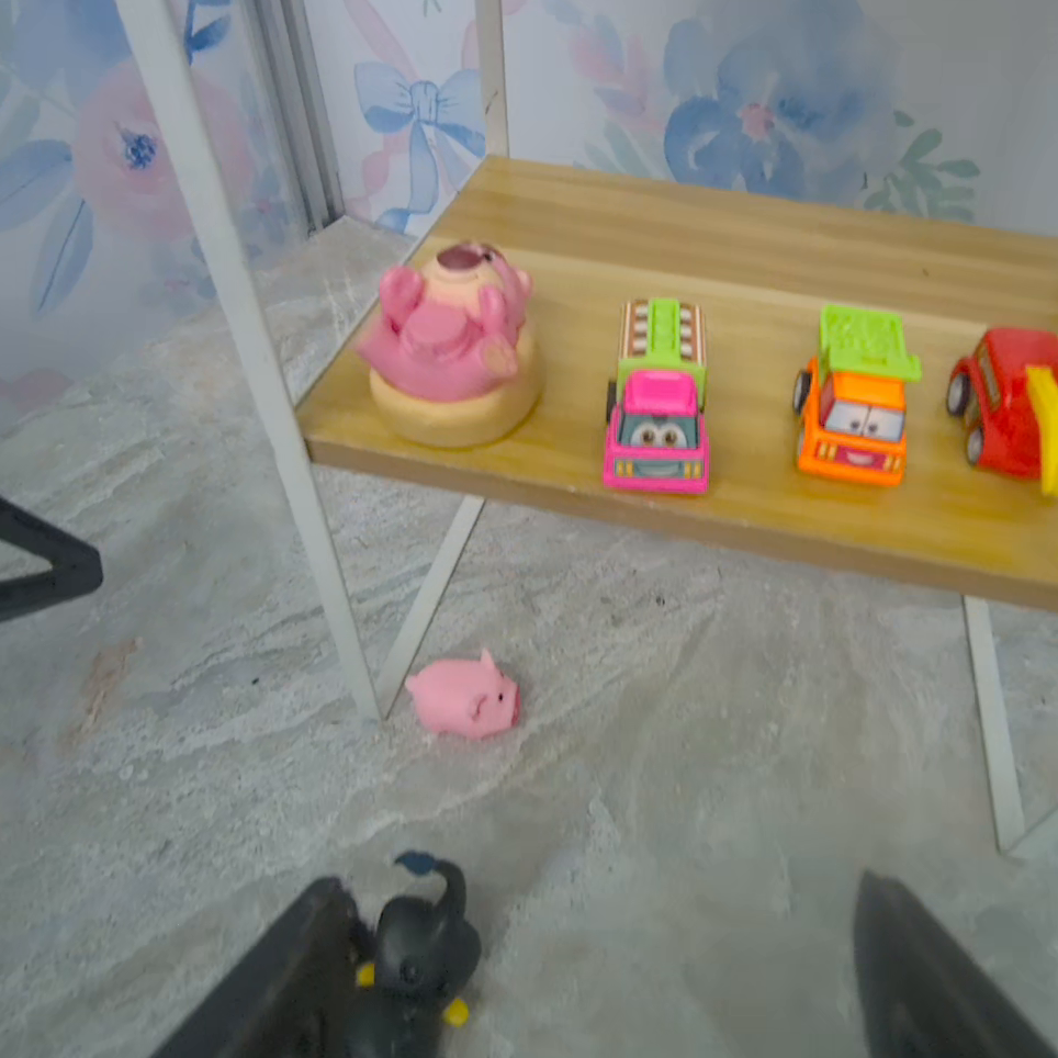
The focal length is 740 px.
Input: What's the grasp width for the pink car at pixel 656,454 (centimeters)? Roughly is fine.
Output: About 3 centimetres.
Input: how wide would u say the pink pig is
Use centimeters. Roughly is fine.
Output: About 4 centimetres.
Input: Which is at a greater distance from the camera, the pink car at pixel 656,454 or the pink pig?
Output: The pink pig.
